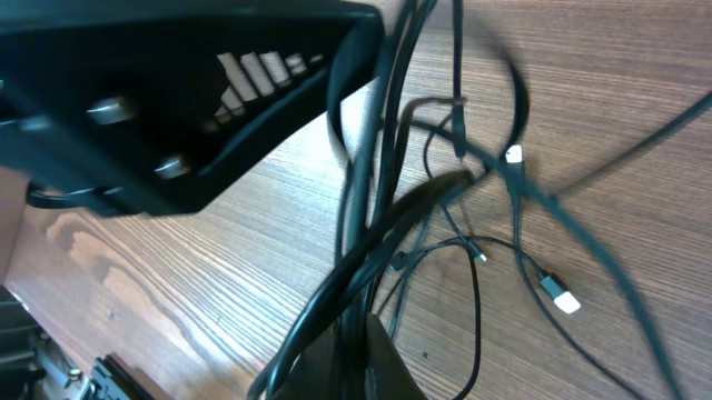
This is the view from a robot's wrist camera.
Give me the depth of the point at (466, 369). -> About 30.2cm.
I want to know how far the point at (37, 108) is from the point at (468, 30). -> About 34.4cm.
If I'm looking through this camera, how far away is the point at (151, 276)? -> About 50.8cm.
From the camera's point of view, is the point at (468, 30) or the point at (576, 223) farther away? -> The point at (468, 30).
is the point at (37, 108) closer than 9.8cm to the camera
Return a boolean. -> True
